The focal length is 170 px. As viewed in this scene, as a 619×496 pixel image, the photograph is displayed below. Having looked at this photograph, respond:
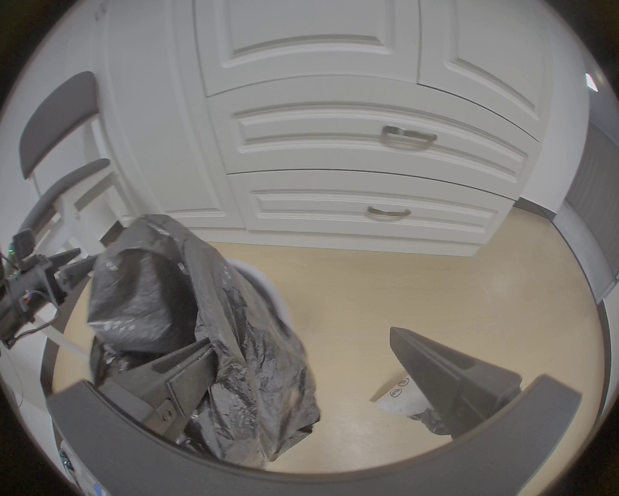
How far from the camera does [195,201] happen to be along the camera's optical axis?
1.428 feet

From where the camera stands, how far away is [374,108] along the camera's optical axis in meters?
0.228

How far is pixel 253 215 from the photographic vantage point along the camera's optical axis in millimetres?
450

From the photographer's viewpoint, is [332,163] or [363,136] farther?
[332,163]

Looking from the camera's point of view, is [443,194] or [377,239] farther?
[377,239]

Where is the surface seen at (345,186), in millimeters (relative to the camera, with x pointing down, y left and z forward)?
(-138, -82, 355)

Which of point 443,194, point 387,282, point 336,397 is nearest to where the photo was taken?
point 336,397

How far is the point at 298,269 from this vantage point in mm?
486

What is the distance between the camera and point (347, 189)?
14.17 inches

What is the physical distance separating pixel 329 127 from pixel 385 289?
40.5cm

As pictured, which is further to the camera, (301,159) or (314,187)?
(314,187)

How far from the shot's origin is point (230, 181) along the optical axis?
37.7 cm

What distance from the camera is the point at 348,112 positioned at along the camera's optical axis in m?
0.243

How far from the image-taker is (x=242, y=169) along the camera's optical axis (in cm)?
35.0

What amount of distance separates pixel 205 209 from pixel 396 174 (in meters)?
0.528

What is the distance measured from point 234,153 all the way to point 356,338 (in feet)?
1.635

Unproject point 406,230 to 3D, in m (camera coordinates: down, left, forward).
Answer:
(-0.049, -0.266, 0.416)

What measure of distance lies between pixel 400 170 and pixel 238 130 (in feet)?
1.140

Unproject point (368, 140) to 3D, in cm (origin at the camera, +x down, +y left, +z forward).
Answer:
(-20.4, -11.3, 27.5)

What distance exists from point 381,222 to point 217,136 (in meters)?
0.444

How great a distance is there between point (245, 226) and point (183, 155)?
267 mm

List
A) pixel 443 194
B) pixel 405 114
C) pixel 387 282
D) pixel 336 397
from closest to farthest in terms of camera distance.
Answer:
pixel 405 114 < pixel 336 397 < pixel 443 194 < pixel 387 282

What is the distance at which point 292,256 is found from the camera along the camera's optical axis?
1.700ft
